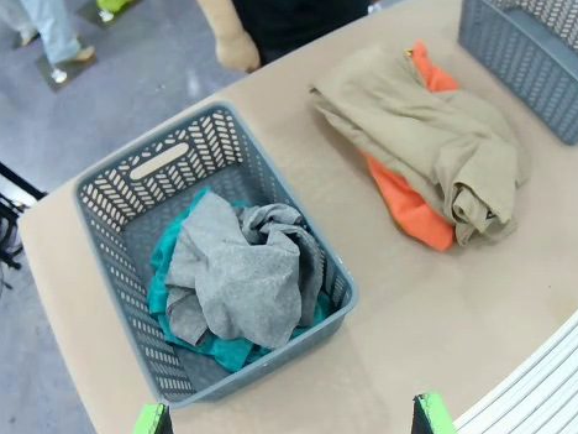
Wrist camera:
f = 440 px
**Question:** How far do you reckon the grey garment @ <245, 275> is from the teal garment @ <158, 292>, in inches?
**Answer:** roughly 6.0 in

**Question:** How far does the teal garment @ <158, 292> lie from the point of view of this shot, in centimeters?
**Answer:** roughly 51.7 cm

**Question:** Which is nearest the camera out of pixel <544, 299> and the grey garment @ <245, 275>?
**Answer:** the grey garment @ <245, 275>

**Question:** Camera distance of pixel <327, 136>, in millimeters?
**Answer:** roughly 649 mm

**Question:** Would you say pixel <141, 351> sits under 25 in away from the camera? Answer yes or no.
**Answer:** yes

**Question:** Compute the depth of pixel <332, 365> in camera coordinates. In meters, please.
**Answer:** roughly 0.512 m

